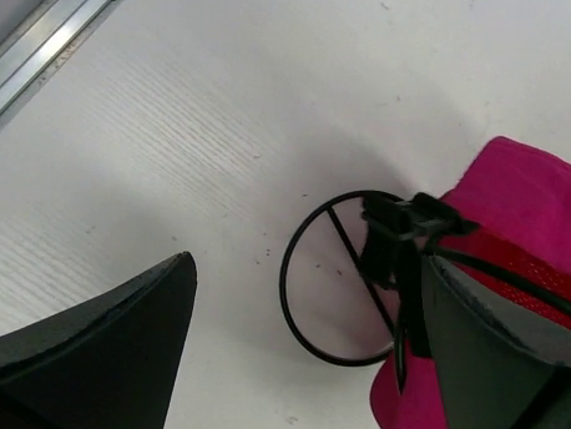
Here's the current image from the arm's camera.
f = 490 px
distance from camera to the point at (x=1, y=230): 31.9 cm
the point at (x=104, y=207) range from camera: 33.5 cm
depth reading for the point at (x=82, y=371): 8.5 cm
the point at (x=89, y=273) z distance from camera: 33.6 cm
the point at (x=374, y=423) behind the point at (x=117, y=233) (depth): 7.1 cm
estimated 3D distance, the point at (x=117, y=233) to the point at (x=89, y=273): 3.2 cm
